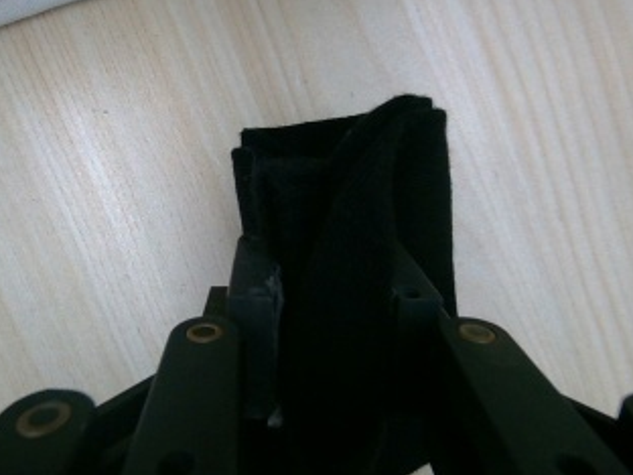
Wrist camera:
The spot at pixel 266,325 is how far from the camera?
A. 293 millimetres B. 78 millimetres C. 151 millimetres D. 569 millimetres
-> B
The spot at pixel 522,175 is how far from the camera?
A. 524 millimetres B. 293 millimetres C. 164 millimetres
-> C
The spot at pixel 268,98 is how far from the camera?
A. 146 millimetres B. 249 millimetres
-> A
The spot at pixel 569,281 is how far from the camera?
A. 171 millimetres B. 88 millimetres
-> A
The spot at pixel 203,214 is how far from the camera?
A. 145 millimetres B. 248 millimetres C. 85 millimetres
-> A
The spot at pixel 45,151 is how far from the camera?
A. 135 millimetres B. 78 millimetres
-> A
